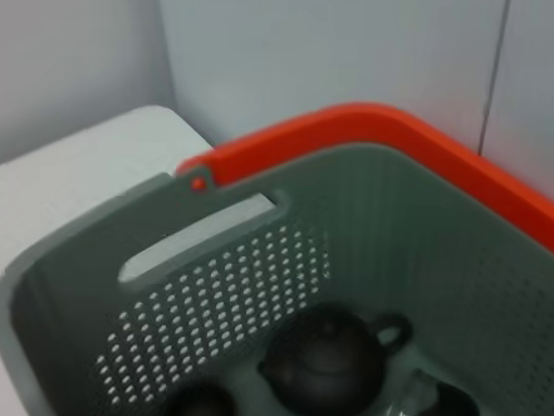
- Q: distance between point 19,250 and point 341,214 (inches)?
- 11.6 inches
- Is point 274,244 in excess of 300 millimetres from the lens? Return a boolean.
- true
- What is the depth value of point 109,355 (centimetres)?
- 45.7 centimetres.
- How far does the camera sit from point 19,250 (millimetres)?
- That's 651 millimetres.
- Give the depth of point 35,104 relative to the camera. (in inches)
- Approximately 28.4 inches.
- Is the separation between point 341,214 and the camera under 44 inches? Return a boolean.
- true
